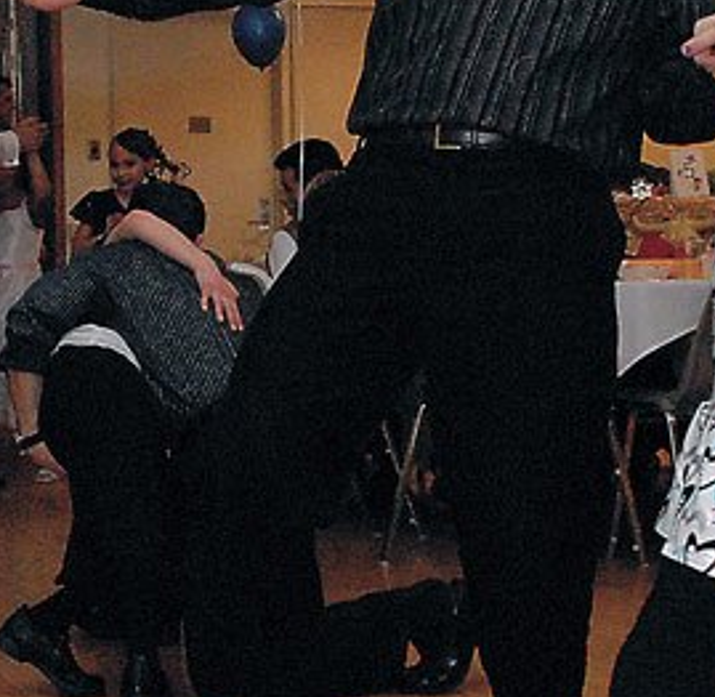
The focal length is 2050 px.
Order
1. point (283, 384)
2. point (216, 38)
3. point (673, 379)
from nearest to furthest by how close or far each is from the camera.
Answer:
point (283, 384), point (673, 379), point (216, 38)

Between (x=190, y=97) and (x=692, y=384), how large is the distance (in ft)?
20.9

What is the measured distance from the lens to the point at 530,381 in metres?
2.51

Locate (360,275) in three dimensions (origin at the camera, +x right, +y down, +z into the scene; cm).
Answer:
(0, -9, 250)

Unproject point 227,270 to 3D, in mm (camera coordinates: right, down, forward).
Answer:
(-245, -148, 3847)

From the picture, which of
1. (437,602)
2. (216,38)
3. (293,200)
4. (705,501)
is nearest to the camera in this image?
(705,501)

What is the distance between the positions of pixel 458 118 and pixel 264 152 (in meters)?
8.85

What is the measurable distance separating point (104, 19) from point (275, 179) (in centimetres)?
126

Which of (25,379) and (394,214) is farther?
(25,379)

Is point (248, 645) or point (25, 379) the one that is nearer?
point (248, 645)

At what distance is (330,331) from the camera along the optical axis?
98.5 inches

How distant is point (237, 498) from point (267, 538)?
65 mm

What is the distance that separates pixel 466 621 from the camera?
11.9 feet

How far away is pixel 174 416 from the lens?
142 inches

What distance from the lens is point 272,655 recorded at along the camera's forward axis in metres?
2.59

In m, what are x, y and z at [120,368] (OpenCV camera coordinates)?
(-0.41, 0.03, 3.55)

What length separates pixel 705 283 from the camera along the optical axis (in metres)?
5.30

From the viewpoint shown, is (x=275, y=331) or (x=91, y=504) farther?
(x=91, y=504)

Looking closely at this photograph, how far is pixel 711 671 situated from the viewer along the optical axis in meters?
1.94

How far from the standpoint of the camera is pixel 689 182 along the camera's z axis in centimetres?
637

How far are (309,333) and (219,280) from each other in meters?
1.02

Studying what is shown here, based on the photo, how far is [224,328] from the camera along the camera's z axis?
3556mm

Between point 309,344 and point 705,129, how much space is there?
54 centimetres
